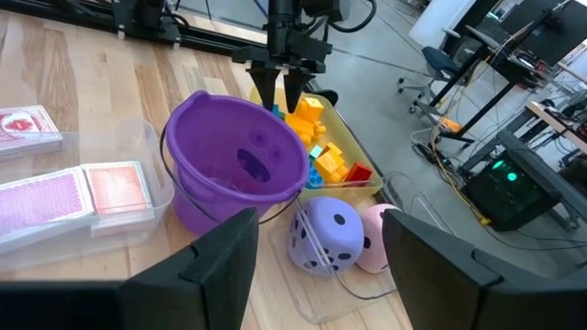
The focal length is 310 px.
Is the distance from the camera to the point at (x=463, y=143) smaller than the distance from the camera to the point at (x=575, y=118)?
no
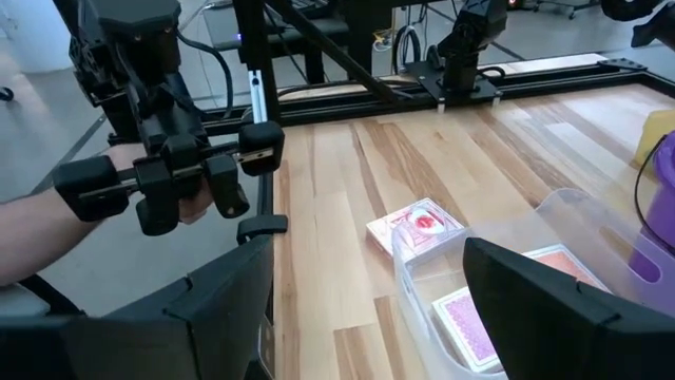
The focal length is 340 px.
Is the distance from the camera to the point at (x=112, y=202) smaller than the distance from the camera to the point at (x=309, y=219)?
yes
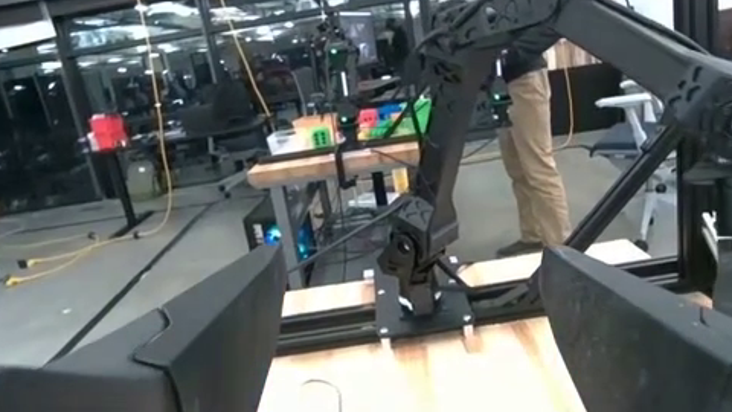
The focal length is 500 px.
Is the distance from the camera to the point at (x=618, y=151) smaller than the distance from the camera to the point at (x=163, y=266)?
yes
